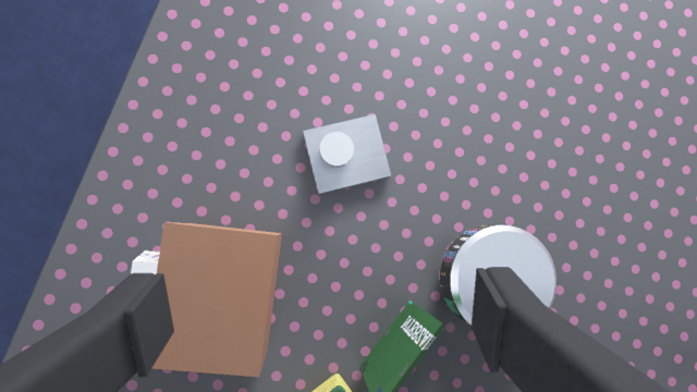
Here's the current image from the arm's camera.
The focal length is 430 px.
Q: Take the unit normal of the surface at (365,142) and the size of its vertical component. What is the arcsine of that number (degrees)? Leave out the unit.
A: 90
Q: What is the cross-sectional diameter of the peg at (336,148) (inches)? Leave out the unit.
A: 1.0
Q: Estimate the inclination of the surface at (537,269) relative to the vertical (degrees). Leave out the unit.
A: 90
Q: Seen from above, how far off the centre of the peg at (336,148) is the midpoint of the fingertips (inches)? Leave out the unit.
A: 3.3
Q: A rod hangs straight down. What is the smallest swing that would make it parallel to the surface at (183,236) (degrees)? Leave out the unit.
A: 90
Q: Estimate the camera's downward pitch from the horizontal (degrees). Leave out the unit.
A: 83
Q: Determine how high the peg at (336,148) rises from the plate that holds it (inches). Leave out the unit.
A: 0.5
